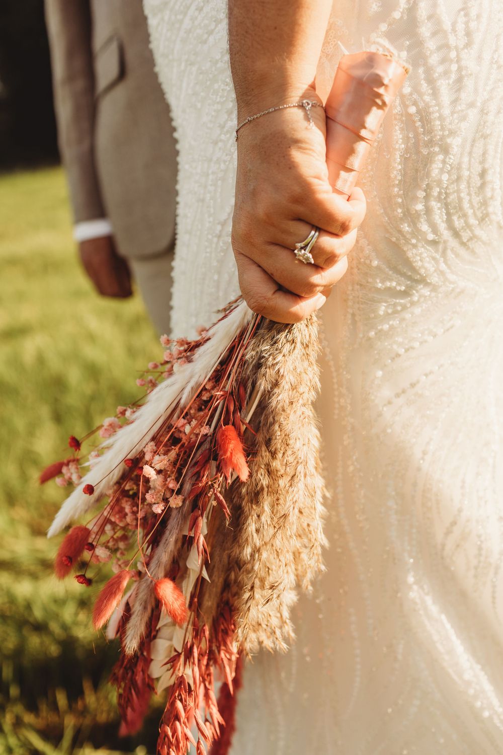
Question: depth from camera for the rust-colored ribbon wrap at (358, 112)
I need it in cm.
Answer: Somewhere near 56.7 centimetres.

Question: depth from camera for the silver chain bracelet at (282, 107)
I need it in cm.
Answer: Somewhere near 56.6 centimetres.

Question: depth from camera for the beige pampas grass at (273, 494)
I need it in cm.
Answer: Somewhere near 60.5 centimetres.

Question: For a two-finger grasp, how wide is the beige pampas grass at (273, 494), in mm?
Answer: Around 60 millimetres across.

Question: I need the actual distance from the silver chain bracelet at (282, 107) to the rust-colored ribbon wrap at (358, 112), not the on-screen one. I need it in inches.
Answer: Close to 1.8 inches.

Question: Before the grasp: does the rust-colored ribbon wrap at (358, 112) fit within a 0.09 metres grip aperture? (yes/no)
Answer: Yes.

